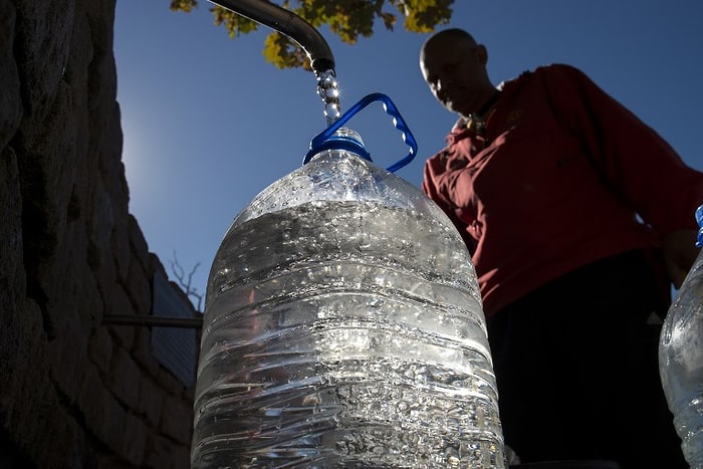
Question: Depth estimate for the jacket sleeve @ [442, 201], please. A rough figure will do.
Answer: 7 feet

